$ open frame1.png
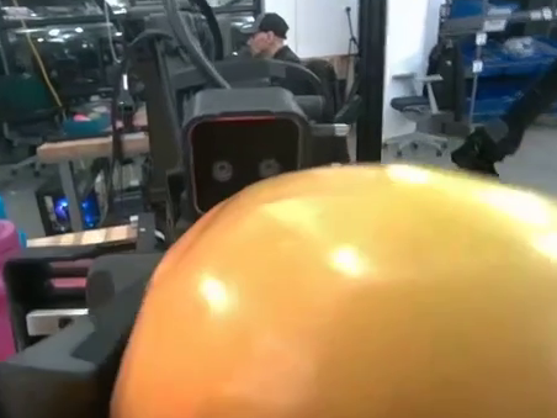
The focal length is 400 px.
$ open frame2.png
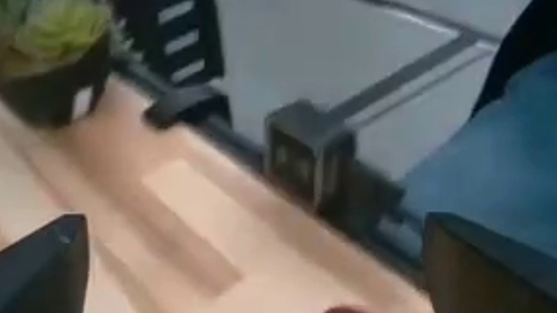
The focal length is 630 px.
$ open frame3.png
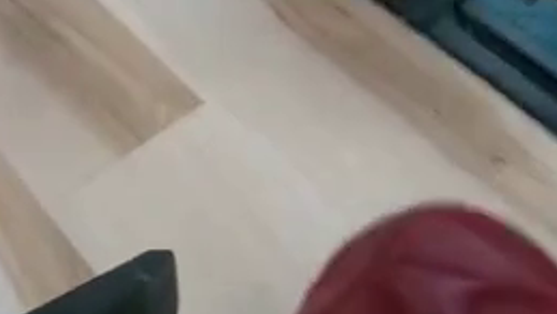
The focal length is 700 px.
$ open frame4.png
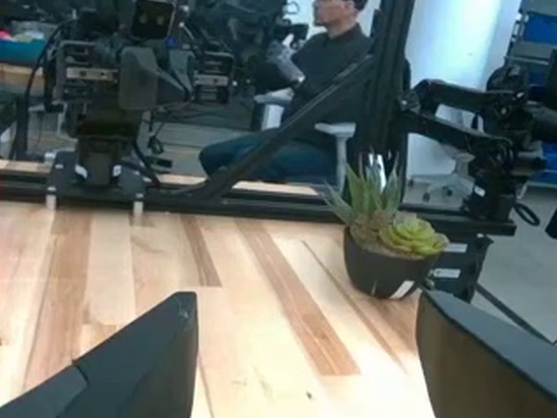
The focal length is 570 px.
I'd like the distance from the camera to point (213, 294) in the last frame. Its depth is about 0.55 metres.
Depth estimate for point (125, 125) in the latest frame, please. 0.71 metres from the camera.
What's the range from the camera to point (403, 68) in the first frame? Looks like 3.82 metres.
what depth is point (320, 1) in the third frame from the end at The camera is 2.51 metres from point (320, 1) in the third frame from the end.
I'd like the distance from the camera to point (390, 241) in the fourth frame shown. Roughly 0.59 metres.
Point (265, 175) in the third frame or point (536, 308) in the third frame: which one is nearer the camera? Point (536, 308) in the third frame is nearer.
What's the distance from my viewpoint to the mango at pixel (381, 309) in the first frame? The depth is 0.05 metres.
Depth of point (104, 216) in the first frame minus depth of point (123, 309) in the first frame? Estimated 2.35 metres.
